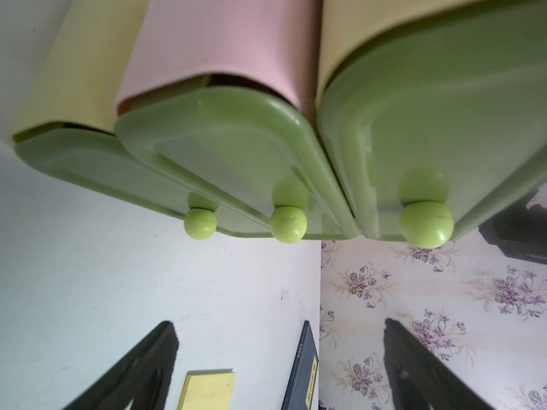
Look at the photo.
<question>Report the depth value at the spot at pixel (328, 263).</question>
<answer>29.6 inches</answer>
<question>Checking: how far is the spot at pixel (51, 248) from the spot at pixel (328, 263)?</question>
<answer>27.8 inches</answer>
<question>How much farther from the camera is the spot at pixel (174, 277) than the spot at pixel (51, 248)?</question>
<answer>2.9 inches</answer>
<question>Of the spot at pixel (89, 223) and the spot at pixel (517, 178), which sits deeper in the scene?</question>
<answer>the spot at pixel (89, 223)</answer>
